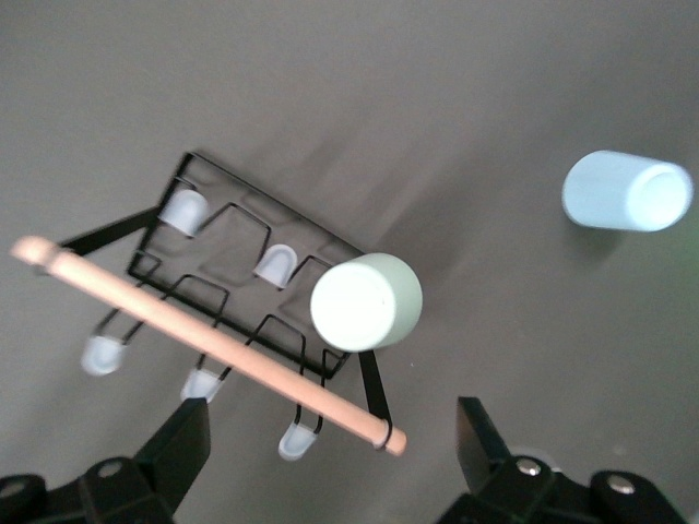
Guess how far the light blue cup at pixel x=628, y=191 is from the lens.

35.0 centimeters

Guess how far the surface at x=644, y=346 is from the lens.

48.4 centimeters

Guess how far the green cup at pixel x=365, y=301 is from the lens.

26.4 centimeters

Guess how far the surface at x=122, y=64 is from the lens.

36.0 centimeters

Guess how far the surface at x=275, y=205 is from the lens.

40.3 centimeters

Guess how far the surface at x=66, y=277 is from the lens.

22.6 centimeters

